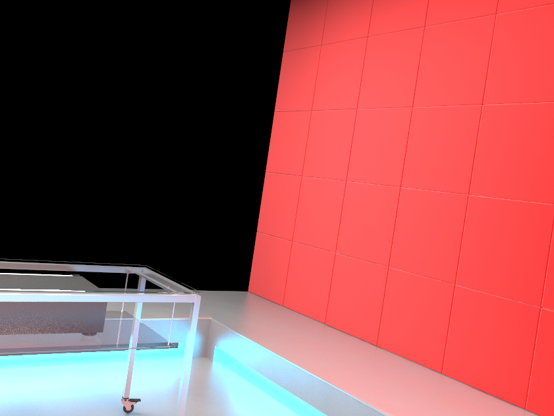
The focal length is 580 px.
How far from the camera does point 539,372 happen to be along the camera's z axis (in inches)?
110

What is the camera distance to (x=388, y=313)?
3598 mm

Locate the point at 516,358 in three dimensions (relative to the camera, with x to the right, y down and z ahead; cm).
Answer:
(118, 74, 290)

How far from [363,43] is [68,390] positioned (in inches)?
112

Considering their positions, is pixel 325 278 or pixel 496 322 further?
pixel 325 278

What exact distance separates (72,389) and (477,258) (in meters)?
2.19

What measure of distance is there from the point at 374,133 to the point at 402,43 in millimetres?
595

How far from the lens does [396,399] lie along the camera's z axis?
107 inches

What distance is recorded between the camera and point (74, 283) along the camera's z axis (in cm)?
210

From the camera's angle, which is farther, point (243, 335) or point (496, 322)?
point (243, 335)

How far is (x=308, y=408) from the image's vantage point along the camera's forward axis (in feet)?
10.3

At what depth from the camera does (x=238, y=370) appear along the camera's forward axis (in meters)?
3.57

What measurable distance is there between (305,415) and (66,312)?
145cm

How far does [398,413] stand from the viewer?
2.53m

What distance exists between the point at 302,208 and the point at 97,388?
201 cm

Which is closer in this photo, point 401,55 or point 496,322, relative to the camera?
point 496,322

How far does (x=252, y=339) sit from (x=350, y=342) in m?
0.67

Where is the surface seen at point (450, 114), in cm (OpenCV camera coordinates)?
(100, -54, 336)

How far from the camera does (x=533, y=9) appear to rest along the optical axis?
300 cm

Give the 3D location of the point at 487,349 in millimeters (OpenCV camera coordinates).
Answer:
(1086, 728, 3038)

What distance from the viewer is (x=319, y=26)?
14.6 feet

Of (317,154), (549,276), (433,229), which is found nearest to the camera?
(549,276)

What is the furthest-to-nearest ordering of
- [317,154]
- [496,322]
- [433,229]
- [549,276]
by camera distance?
[317,154] > [433,229] > [496,322] > [549,276]
